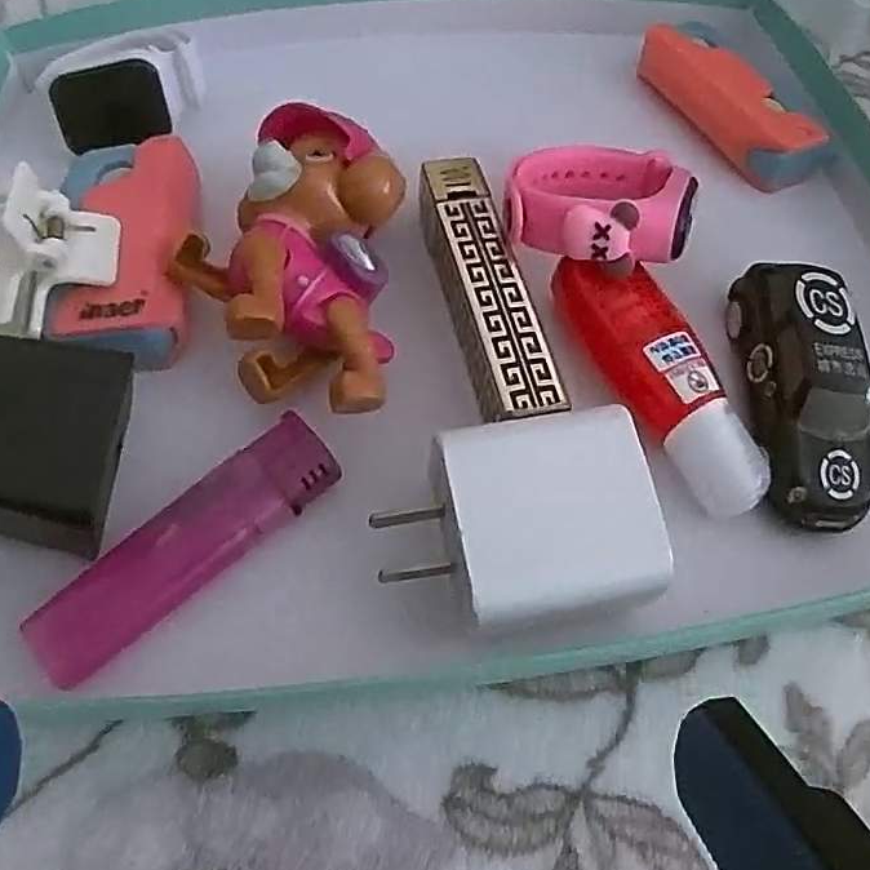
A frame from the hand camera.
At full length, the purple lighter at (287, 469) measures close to 7.9 centimeters.
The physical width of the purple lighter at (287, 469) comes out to 1.9 centimeters.
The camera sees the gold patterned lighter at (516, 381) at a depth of 16.9 centimeters.
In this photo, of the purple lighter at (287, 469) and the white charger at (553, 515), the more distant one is the purple lighter.
